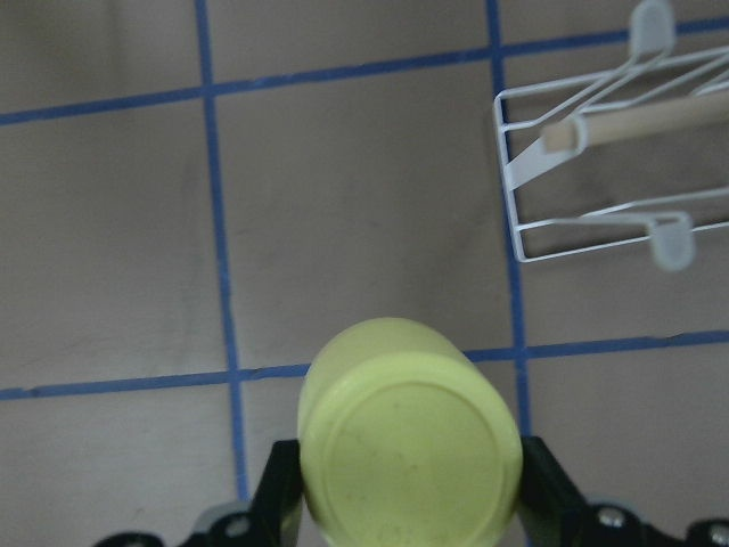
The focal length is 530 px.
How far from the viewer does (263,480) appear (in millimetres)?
130

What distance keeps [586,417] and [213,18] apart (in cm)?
44.9

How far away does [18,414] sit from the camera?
0.47 meters

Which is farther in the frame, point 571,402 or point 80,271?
point 80,271

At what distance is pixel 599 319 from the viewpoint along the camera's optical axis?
0.42 metres

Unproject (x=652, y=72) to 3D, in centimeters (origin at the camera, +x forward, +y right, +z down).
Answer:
(41.0, 22.2, -15.7)

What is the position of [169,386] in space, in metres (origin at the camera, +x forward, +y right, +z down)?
(0.456, -0.170, 0.098)

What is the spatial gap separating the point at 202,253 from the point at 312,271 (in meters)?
0.10

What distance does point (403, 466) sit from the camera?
133 mm

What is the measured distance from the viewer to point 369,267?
0.44 m

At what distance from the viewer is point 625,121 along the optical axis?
24.6 cm

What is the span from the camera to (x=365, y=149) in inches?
17.12

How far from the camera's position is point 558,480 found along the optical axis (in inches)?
4.96

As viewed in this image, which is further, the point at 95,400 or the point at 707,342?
the point at 95,400

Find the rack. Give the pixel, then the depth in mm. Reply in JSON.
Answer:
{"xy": [570, 149], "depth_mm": 253}

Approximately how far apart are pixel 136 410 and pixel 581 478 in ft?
1.24

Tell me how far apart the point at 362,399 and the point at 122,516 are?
0.43m

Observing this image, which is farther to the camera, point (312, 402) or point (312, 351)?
point (312, 351)
